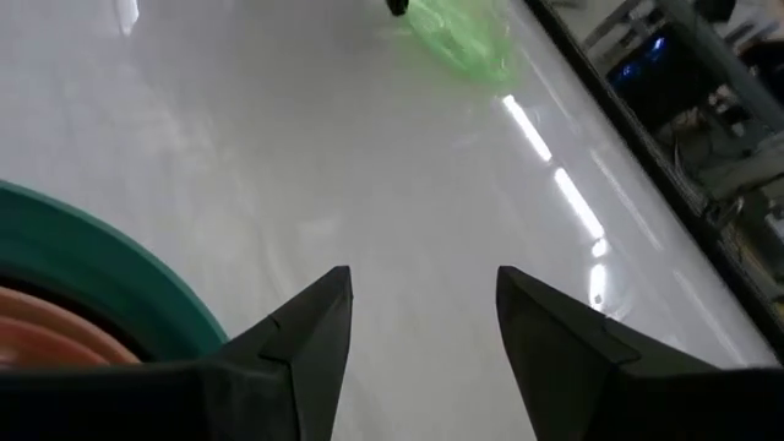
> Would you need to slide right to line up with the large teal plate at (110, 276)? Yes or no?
no
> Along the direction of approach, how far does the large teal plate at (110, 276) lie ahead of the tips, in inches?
1.5
